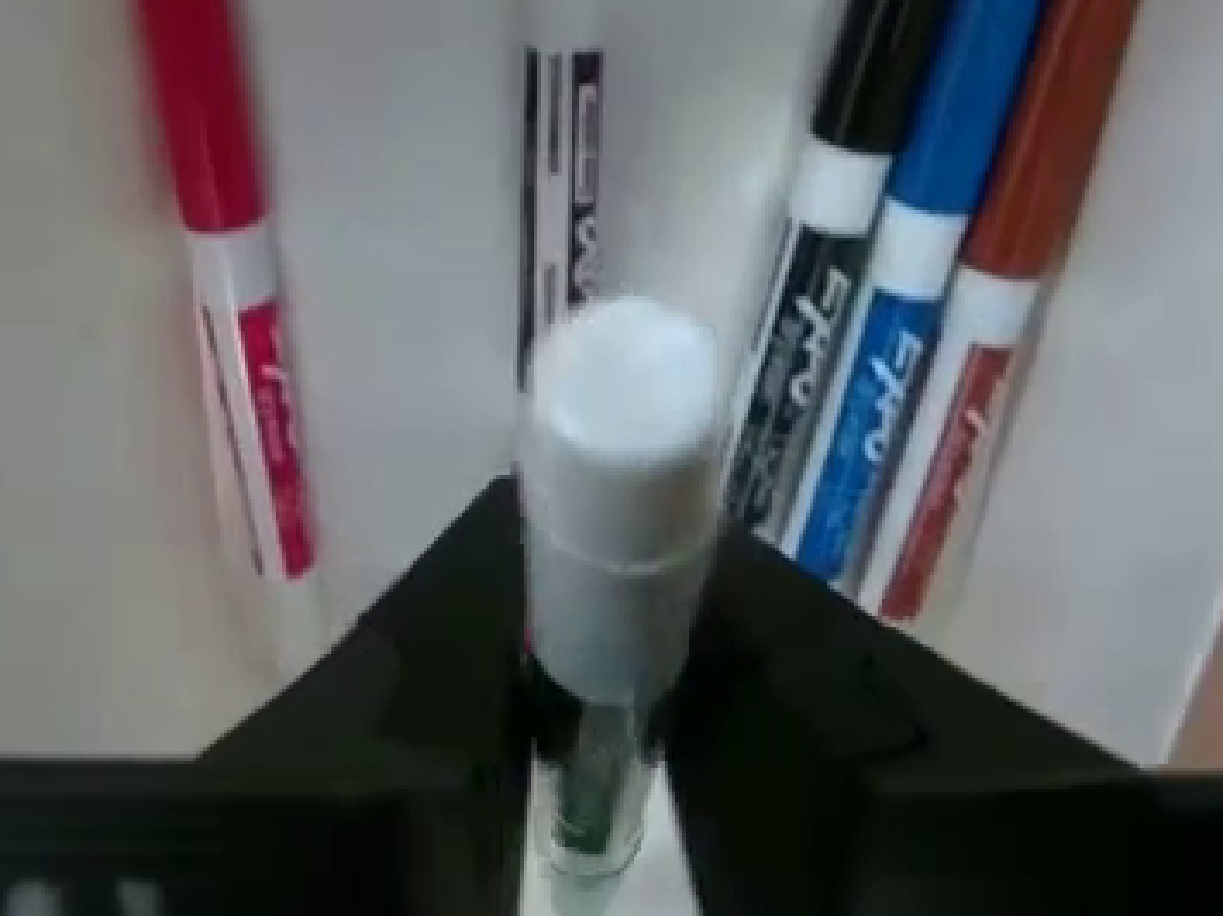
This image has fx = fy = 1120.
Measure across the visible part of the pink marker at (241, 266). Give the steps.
Actual span ≈ 1.2 cm
Edges: (194, 276), (278, 260)
Apparent span = √((278 − 194)² + (276 − 260)²) = 86 px
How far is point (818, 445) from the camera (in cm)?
16.1
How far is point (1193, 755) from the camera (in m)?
0.192
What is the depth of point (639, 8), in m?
0.142
